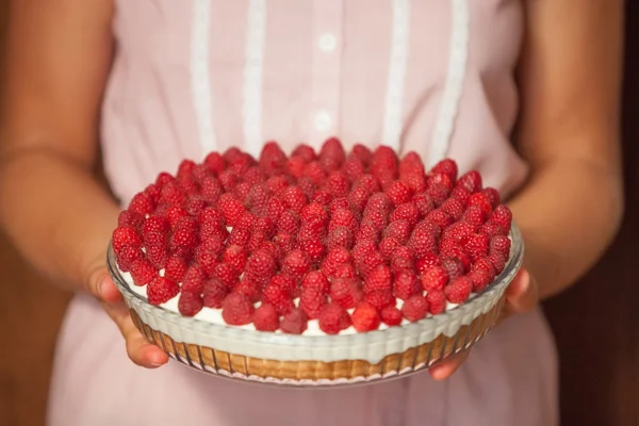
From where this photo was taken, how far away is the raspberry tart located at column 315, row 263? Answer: I'd say 74.8 cm.
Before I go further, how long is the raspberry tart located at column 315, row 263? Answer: My estimate is 27.5 cm.
